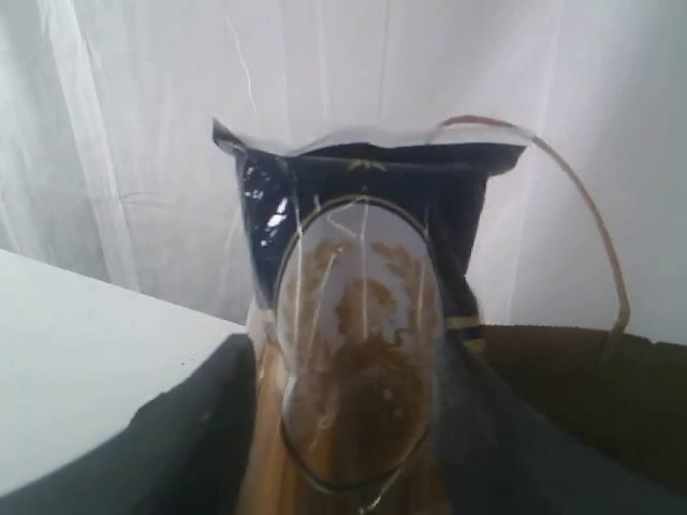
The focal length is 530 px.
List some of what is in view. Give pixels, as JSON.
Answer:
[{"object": "long spaghetti packet", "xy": [361, 321]}]

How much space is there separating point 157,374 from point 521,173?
399 millimetres

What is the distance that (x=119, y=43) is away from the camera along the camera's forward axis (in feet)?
2.06

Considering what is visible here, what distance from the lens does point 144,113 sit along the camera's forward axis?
2.160 feet

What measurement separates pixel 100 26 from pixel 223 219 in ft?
0.87

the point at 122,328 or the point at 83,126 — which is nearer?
the point at 122,328

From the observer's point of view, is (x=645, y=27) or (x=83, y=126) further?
(x=83, y=126)

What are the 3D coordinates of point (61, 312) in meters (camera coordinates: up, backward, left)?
(-0.088, -0.601, 0.316)

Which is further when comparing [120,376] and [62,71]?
[62,71]

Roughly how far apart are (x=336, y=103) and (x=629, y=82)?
261mm

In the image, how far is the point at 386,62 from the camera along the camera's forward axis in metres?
0.50

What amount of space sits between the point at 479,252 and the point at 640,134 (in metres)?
0.18

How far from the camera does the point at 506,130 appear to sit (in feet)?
1.56

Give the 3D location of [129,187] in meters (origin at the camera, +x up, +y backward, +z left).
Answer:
(0.065, -0.730, 0.292)

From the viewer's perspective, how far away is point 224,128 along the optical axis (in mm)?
612

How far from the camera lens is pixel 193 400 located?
0.285 feet

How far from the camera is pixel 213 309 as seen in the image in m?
0.76

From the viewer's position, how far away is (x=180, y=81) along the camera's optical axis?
61.1 centimetres
